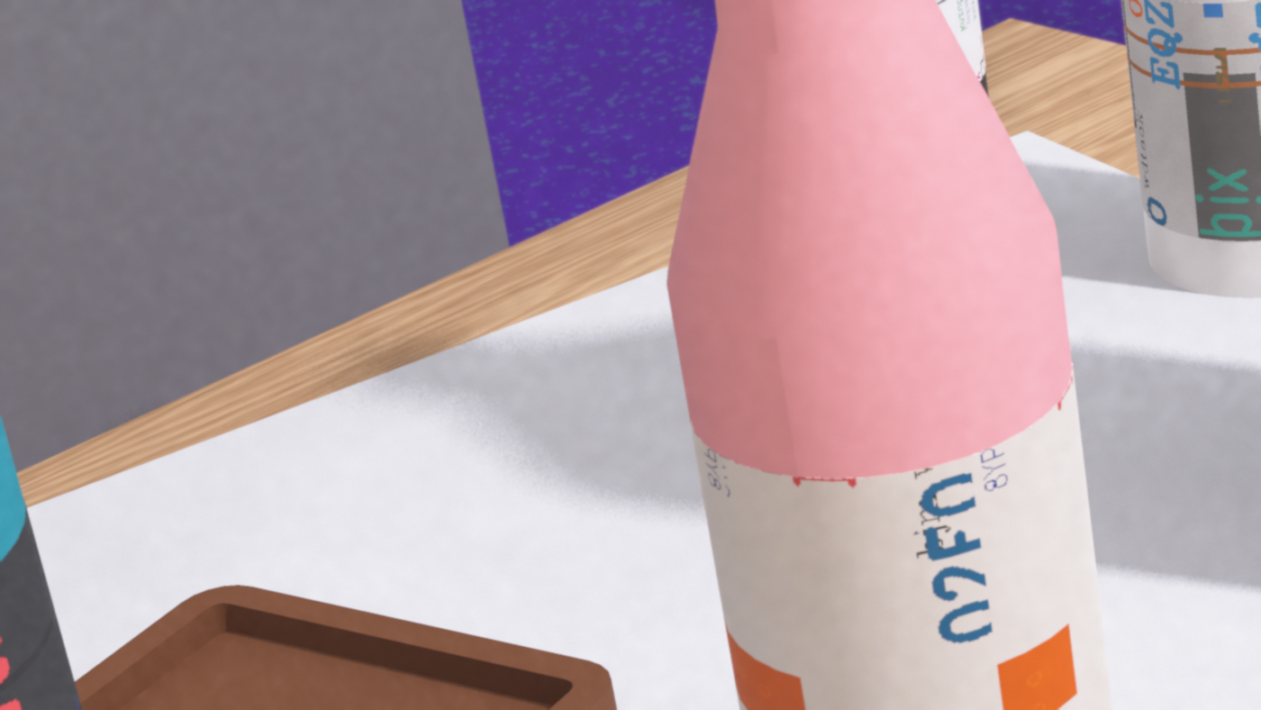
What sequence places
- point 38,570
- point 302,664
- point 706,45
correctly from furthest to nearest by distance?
point 706,45, point 302,664, point 38,570

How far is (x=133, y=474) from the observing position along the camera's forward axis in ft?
2.568

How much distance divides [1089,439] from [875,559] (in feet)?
0.815

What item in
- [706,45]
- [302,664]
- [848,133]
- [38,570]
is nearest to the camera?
[848,133]

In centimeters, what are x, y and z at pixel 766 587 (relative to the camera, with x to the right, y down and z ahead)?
(2.1, 3.6, 49.2)

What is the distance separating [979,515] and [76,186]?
2.410 feet

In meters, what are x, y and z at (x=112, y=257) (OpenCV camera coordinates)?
(-0.191, -0.036, 1.180)

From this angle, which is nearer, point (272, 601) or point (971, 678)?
point (971, 678)

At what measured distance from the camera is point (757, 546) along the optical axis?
0.489 meters

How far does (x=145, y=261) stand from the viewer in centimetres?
118.9

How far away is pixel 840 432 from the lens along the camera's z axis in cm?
47.1

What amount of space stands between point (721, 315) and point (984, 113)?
0.049 metres

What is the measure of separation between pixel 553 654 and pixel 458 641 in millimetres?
23

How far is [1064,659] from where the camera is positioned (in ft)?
1.634

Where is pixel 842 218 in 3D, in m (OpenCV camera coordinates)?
(0.031, -0.020, 0.462)

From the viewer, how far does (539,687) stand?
647 millimetres

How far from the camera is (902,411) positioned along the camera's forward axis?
46.9cm

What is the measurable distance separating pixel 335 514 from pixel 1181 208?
0.215m

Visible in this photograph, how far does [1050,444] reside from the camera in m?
0.485

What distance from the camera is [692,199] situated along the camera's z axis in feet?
1.576

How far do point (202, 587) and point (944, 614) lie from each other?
0.281 m

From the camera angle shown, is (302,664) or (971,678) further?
(302,664)

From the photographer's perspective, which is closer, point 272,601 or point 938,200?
point 938,200
